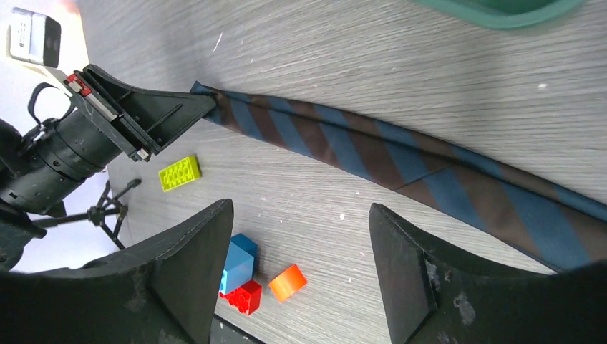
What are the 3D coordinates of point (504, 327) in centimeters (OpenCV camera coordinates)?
(3.5, 2.7, 5.4)

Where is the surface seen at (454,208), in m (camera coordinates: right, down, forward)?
(0.101, 0.024, 0.209)

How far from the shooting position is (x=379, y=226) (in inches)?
5.03

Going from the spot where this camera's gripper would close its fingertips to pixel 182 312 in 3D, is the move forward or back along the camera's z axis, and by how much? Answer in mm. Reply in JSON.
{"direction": "back", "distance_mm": 59}

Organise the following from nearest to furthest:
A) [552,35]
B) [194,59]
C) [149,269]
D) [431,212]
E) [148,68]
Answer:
[149,269] < [552,35] < [431,212] < [194,59] < [148,68]

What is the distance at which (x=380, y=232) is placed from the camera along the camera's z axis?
126 millimetres

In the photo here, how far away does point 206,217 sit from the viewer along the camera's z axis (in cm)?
11.6

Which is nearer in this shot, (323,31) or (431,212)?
(431,212)

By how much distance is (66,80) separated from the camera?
0.273 meters

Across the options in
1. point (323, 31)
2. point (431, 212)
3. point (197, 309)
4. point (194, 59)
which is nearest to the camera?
point (197, 309)

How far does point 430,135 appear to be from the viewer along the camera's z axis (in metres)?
0.222

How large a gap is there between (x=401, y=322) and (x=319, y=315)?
249 mm

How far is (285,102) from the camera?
0.294 m

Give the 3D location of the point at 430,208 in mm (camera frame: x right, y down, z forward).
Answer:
(94, 26, 231)

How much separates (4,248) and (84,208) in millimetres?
473

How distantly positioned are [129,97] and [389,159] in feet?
0.845

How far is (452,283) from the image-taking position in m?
0.066

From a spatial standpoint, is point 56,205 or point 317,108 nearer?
point 317,108

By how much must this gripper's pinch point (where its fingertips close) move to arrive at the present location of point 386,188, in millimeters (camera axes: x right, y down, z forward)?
(66, -5, 93)

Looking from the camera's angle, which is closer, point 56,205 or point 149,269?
point 149,269

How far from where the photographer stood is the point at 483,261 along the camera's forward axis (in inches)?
3.09

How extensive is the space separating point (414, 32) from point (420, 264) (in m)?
0.188

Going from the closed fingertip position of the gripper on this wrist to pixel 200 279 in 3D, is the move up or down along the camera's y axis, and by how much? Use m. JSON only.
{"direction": "down", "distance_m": 0.019}

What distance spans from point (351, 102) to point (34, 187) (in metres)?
0.298

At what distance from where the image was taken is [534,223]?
18.6 centimetres

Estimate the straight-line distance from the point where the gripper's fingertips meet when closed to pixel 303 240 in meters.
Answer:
0.180

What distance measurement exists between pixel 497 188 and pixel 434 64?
0.093 m
